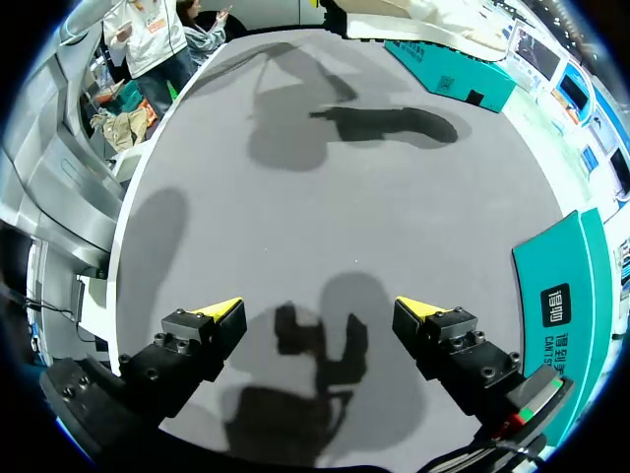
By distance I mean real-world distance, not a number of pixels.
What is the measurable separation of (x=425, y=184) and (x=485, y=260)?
0.458 feet

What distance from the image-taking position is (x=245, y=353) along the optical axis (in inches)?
7.00

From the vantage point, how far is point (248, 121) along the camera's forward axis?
0.314 metres

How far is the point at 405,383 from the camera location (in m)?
0.162

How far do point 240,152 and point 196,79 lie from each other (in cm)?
44.3

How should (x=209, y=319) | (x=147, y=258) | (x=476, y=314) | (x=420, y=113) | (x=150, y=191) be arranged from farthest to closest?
(x=420, y=113) > (x=150, y=191) > (x=147, y=258) > (x=476, y=314) > (x=209, y=319)

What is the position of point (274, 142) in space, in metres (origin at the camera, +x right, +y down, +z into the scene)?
(-0.068, -0.126, 0.290)

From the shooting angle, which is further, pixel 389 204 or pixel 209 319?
pixel 389 204

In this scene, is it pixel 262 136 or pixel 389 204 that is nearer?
pixel 389 204

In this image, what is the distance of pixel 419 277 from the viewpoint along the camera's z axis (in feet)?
0.693

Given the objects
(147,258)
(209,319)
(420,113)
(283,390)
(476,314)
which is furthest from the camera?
(420,113)

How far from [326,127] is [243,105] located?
0.584 ft

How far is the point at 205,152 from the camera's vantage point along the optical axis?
28.7 cm

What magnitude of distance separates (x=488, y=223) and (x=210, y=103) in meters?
0.570

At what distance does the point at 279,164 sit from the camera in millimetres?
273

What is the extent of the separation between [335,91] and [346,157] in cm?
19.0

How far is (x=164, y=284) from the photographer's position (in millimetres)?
203

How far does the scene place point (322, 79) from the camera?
0.378 m

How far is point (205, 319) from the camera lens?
0.068 metres

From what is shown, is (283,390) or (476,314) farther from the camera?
(476,314)

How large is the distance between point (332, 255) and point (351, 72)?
1.455ft

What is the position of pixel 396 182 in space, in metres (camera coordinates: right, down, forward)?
(0.103, -0.059, 0.262)

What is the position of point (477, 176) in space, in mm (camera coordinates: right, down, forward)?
(272, -85, 275)
